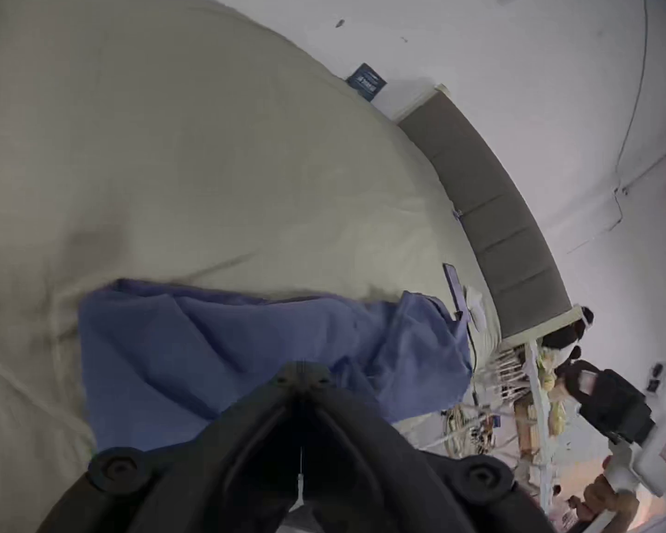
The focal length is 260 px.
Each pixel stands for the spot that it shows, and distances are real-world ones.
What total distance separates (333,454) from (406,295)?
0.257 metres

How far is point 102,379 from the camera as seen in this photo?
0.099 meters

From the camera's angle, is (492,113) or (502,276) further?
(492,113)

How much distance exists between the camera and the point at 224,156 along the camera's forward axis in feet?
0.815

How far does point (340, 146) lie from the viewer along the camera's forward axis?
0.488 meters

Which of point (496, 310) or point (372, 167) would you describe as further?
point (496, 310)

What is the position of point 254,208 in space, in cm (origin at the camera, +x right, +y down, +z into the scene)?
(-7.8, -5.9, 25.2)

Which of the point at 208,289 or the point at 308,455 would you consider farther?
the point at 208,289

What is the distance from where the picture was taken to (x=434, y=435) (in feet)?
4.059

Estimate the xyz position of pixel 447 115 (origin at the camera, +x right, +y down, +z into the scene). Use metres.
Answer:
(0.552, -0.697, 1.033)

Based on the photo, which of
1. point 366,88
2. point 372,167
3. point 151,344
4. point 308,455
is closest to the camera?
point 308,455

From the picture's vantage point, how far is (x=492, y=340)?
29.66 inches

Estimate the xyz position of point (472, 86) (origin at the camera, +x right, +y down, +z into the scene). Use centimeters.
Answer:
(82.5, -99.9, 113.4)

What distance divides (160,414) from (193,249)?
0.123 m

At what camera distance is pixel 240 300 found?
0.643 ft

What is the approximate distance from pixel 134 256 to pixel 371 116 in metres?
0.928

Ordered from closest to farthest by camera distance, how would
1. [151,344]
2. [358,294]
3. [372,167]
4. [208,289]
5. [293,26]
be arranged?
[151,344] → [208,289] → [358,294] → [372,167] → [293,26]

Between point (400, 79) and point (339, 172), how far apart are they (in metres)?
1.028

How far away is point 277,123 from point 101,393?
15.53 inches

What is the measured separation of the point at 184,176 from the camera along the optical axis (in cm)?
20.1

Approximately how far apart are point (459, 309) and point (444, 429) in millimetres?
1198

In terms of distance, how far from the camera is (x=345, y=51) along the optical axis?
0.866 metres

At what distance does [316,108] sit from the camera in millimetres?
506
